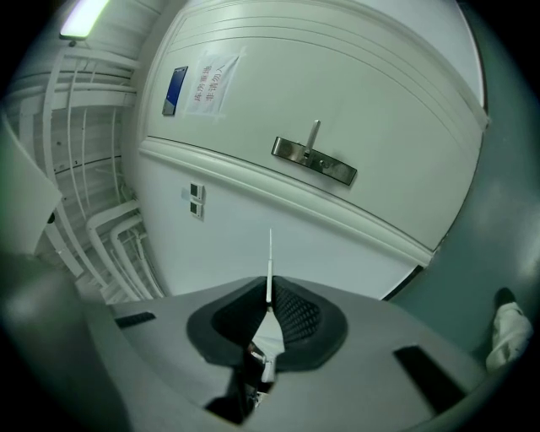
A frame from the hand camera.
In this photo, of point (369, 214) and point (207, 296), the one closer to the camera is point (207, 296).
From the viewpoint of this photo, point (229, 182) is 20.6 inches away.
The distance between the camera and the door lock @ (314, 161) comes out to 17.1 inches.
Measured from the camera, the farther of point (213, 125) and point (243, 247) is point (243, 247).
The distance from the camera to point (234, 112) is 16.7 inches.
The distance from the door lock @ (314, 161) to point (213, 125) is 18.0 inches.
